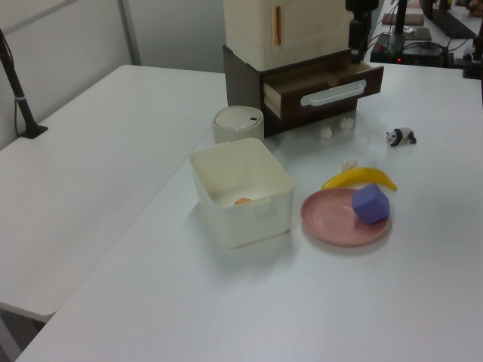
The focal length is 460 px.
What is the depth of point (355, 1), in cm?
102.4
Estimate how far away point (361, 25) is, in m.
1.017
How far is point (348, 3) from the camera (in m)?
1.041
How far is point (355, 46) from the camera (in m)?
1.042
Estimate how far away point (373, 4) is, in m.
1.027
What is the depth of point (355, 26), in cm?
102.2
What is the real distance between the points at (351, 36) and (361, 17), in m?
0.050
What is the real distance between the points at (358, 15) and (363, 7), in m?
0.018
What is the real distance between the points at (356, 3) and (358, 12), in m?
0.020
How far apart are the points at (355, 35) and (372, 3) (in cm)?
7.8
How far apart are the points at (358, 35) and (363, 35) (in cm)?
3.3
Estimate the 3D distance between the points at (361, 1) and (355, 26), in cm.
5.7
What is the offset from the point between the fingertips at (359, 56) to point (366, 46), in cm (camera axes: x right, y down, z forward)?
2.3, -3.3, 2.3
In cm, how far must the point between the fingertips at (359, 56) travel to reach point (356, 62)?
4.9
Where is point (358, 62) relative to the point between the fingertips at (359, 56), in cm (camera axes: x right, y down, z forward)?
-1.4, 2.5, -4.0
